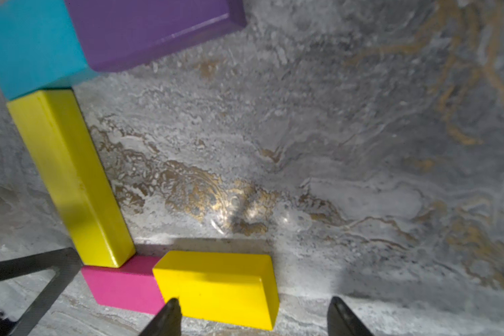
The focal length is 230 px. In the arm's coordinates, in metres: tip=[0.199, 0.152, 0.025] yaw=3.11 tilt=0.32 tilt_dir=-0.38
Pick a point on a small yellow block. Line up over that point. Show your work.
Small yellow block: at (222, 285)
Spot straight below the gripper: (261, 303)
Gap right in the picture ≈ -0.018 m
Gap up in the picture ≈ 0.004 m
Picture right, in the arm's axes = (cos(yaw), sin(yaw)) = (cos(3.11), sin(3.11)) = (-1.000, 0.032)
Picture up, in the arm's axes = (-sin(yaw), cos(yaw)) = (-0.032, -1.000)
Move = gap right × picture right + gap up × picture up = -0.018 × (-1.000, 0.032) + 0.004 × (-0.032, -1.000) = (0.018, -0.005) m
New position = tip + move = (0.199, 0.152) + (0.018, -0.005) = (0.217, 0.147) m
Distance to move = √(0.018² + (-0.005)²) = 0.019 m
Already lined up (within 0.02 m)? 0.019 < 0.02, so yes
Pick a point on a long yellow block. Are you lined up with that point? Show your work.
Long yellow block: at (47, 117)
Spot straight below the gripper: (261, 303)
Gap right in the picture ≈ -0.105 m
Gap up in the picture ≈ 0.070 m
Picture right, in the arm's axes = (cos(yaw), sin(yaw)) = (cos(3.11), sin(3.11)) = (-1.000, 0.032)
Picture up, in the arm's axes = (-sin(yaw), cos(yaw)) = (-0.032, -1.000)
Move = gap right × picture right + gap up × picture up = -0.105 × (-1.000, 0.032) + 0.070 × (-0.032, -1.000) = (0.103, -0.073) m
New position = tip + move = (0.199, 0.152) + (0.103, -0.073) = (0.302, 0.079) m
Distance to move = √(0.103² + (-0.073)²) = 0.126 m
Lined up (within 0.02 m)? 0.126 ≥ 0.02, so no
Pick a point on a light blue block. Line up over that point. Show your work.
Light blue block: at (25, 34)
Spot straight below the gripper: (261, 303)
Gap right in the picture ≈ -0.103 m
Gap up in the picture ≈ 0.101 m
Picture right, in the arm's axes = (cos(yaw), sin(yaw)) = (cos(3.11), sin(3.11)) = (-1.000, 0.032)
Picture up, in the arm's axes = (-sin(yaw), cos(yaw)) = (-0.032, -1.000)
Move = gap right × picture right + gap up × picture up = -0.103 × (-1.000, 0.032) + 0.101 × (-0.032, -1.000) = (0.100, -0.104) m
New position = tip + move = (0.199, 0.152) + (0.100, -0.104) = (0.299, 0.048) m
Distance to move = √(0.100² + (-0.104)²) = 0.144 m
Already lined up (within 0.02 m)? 0.144 ≥ 0.02, so no
